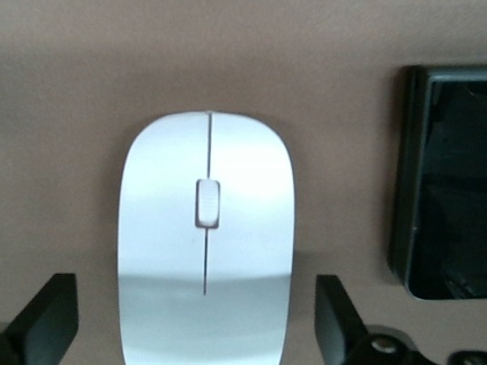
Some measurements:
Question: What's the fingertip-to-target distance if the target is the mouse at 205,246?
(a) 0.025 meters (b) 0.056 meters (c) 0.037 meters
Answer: c

